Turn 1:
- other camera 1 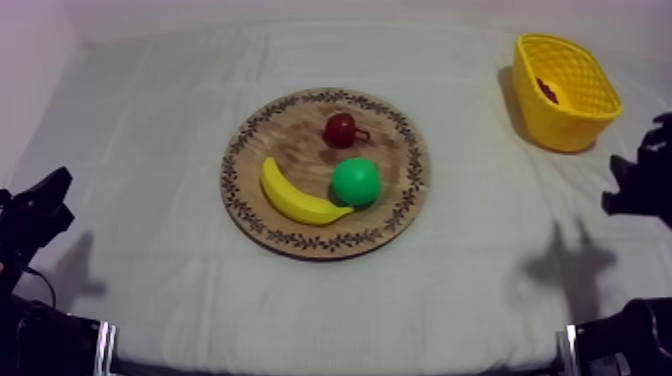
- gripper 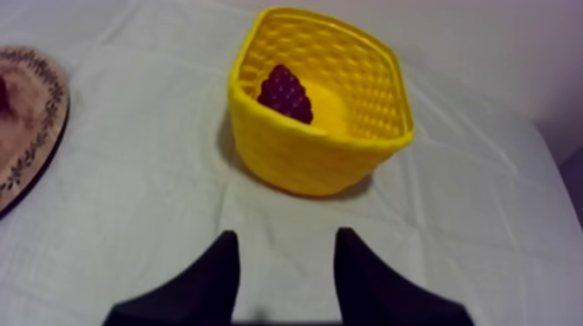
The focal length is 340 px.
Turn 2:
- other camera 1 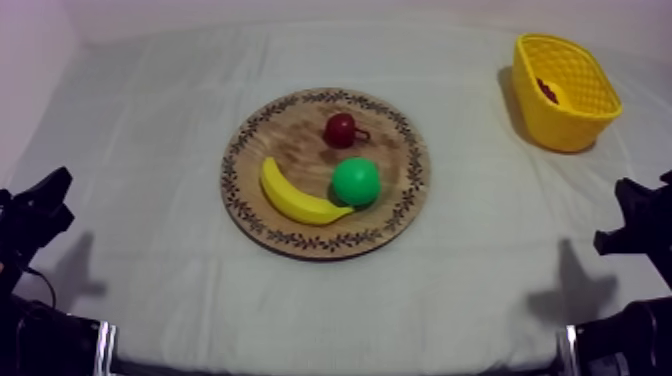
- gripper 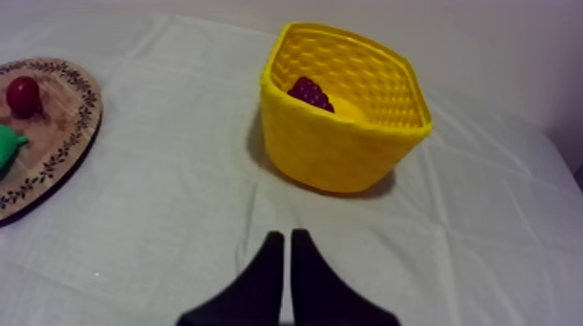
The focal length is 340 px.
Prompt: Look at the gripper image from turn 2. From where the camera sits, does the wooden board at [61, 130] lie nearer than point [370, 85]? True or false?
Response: True

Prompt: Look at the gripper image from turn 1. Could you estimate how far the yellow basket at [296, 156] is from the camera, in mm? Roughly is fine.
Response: 287 mm

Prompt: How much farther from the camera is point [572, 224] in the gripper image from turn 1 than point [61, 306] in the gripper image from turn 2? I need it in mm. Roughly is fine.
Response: 312 mm

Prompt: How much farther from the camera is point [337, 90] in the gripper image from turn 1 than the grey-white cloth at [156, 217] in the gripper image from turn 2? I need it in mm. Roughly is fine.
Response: 178 mm

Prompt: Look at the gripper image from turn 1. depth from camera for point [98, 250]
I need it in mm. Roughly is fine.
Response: 245 mm

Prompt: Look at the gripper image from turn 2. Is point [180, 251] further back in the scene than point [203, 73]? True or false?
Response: False

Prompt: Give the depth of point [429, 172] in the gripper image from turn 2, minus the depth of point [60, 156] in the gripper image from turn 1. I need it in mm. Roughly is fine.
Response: 162 mm

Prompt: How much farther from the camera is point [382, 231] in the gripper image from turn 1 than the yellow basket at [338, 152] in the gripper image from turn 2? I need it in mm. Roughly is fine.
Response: 51 mm

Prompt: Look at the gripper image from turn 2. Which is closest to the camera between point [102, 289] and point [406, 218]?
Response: Point [102, 289]

